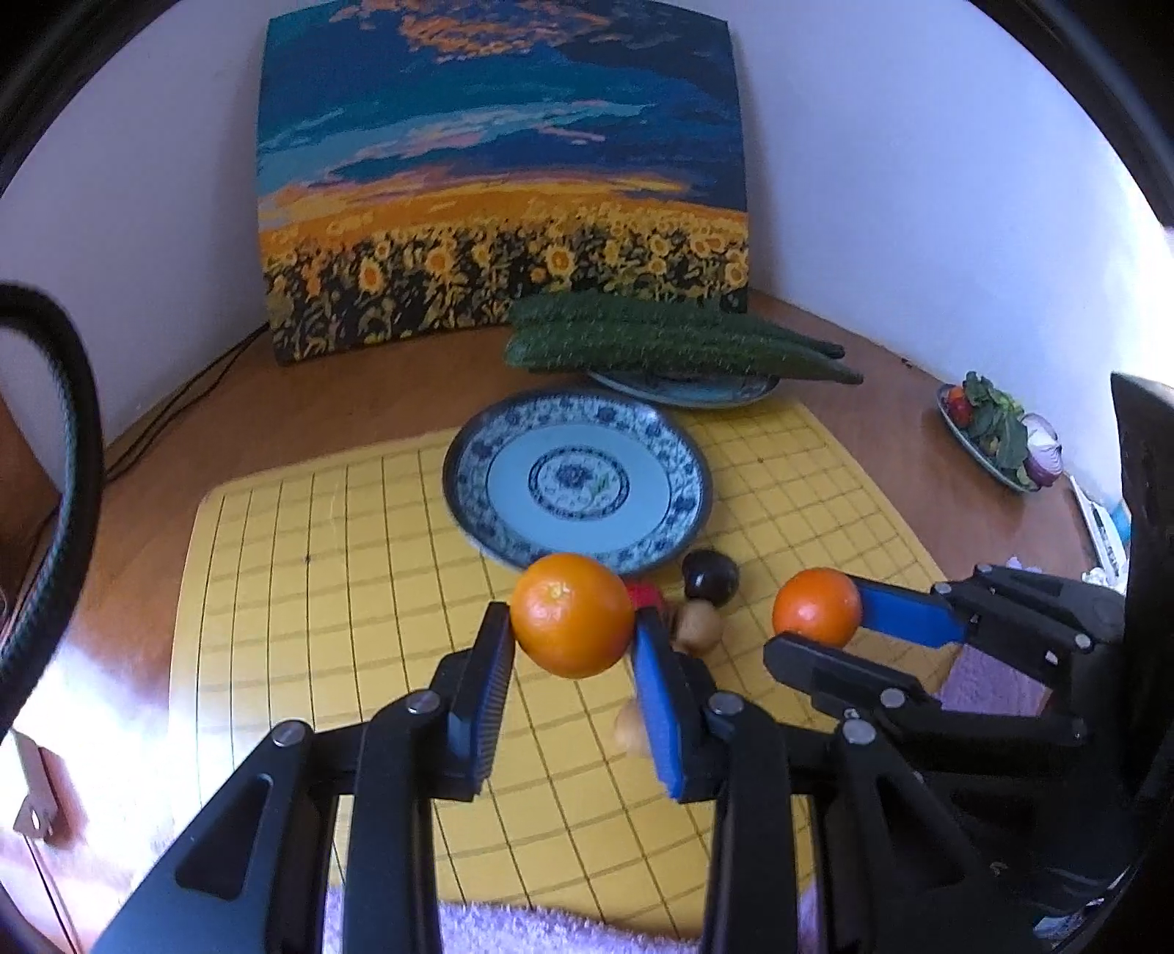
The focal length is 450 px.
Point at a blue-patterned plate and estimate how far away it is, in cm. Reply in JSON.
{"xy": [596, 475], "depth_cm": 26.0}
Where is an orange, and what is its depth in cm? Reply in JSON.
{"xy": [572, 614], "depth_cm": 10.2}
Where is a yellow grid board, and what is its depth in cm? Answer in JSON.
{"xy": [332, 577], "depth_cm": 20.7}
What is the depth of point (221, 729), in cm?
14.5
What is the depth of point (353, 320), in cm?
34.9
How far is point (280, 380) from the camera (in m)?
0.335
